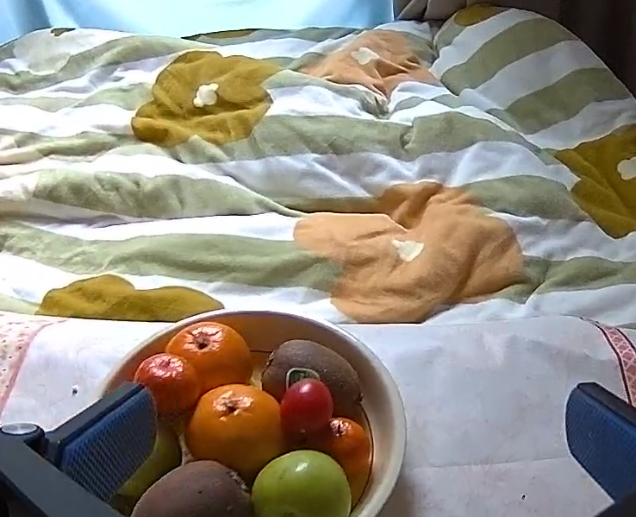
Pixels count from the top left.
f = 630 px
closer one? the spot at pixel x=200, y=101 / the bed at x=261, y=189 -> bed at x=261, y=189
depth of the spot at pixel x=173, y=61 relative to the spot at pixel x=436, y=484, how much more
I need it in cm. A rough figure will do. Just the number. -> 76
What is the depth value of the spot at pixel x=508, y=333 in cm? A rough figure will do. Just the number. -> 46
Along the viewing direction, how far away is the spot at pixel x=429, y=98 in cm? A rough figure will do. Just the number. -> 103
